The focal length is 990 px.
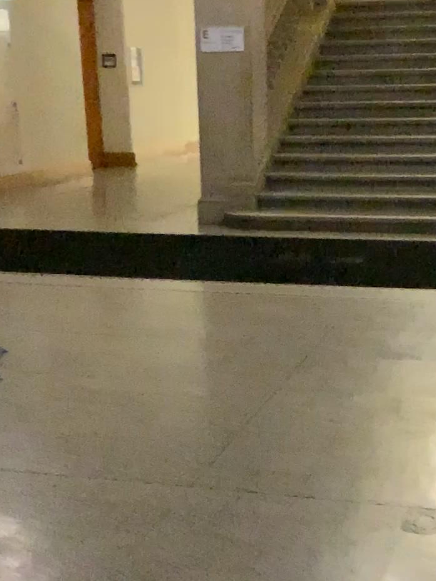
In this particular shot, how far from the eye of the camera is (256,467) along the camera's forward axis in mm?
3730

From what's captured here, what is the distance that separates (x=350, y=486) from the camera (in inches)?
139

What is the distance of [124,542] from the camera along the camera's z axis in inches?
125

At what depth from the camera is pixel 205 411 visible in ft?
14.4

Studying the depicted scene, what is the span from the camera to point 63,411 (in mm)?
4444

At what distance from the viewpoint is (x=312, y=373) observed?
190 inches
